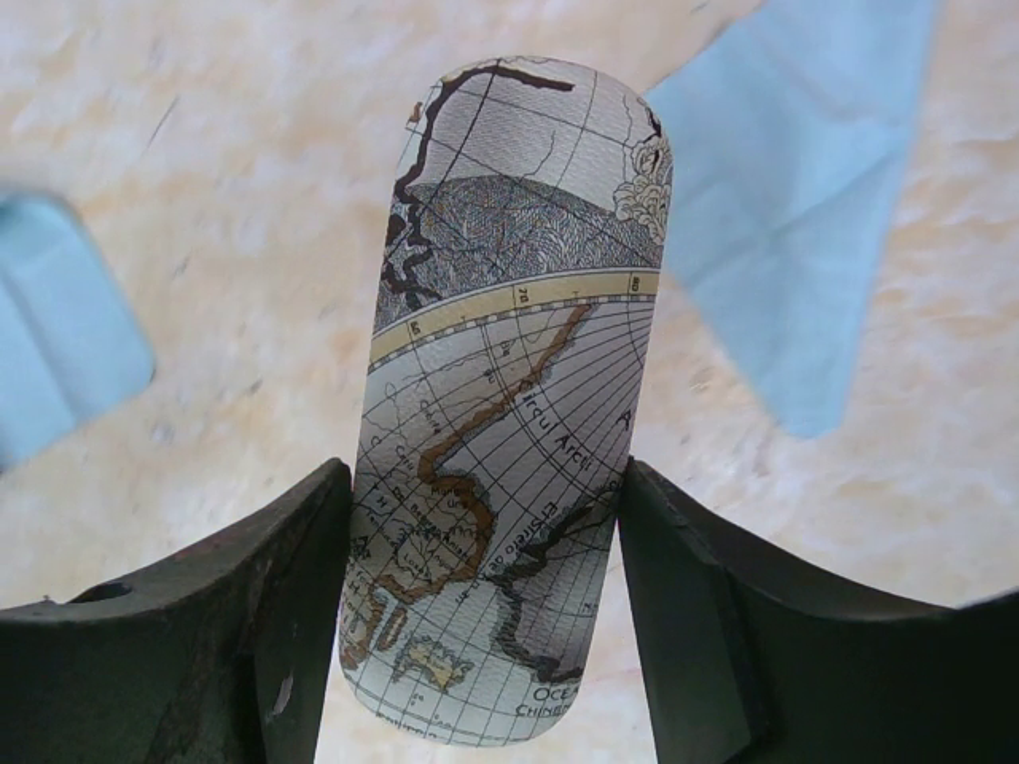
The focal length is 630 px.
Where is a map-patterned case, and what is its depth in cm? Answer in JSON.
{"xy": [518, 285], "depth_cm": 12.3}
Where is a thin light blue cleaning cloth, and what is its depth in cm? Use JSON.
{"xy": [790, 118], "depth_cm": 21.7}
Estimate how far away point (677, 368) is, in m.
0.23
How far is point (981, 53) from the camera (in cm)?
21.1
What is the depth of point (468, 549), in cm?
13.2
